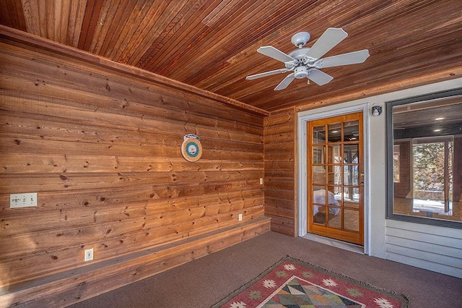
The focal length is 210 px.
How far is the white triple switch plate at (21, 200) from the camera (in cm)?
188.9
